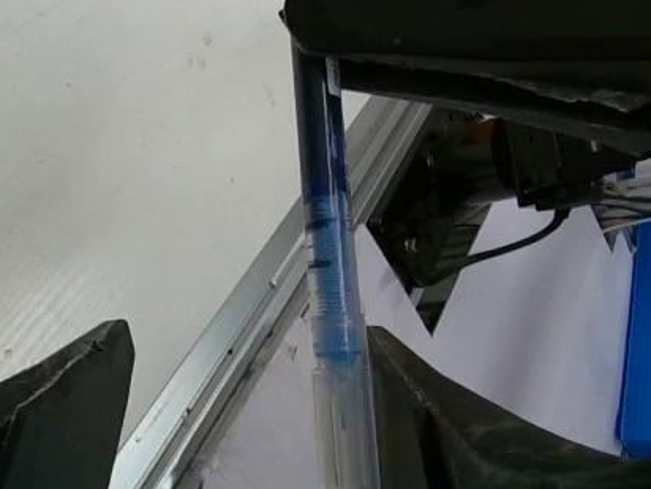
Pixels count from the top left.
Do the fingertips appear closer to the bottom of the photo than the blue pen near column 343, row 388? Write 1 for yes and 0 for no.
0
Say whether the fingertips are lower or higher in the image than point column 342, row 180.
lower
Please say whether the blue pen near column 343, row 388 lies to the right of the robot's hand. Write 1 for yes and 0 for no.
1
